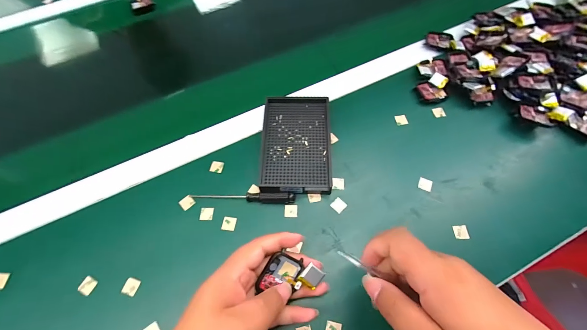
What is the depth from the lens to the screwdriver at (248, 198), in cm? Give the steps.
Edges: (192, 198), (295, 198)
Actual size across the view ~ 12.8 cm
Size in the image = 295 - 192 = 103 px
Focal length ~ 270 px
Depth = focal length * actual size / size in the image = 270 * 12.8 / 103 = 33.6 cm
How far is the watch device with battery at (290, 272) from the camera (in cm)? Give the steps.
Edges: (258, 277), (325, 275)
Actual size across the view ~ 6.4 cm
Size in the image = sqrt((325 - 258)**2 + (277 - 275)**2) = 67 px
Depth = focal length * actual size / size in the image = 270 * 6.4 / 67 = 25.8 cm
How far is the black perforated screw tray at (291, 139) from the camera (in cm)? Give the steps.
Edges: (296, 97), (296, 193)
Actual size across the view ~ 12.9 cm
Size in the image = 193 - 97 = 96 px
Depth = focal length * actual size / size in the image = 270 * 12.9 / 96 = 36.3 cm
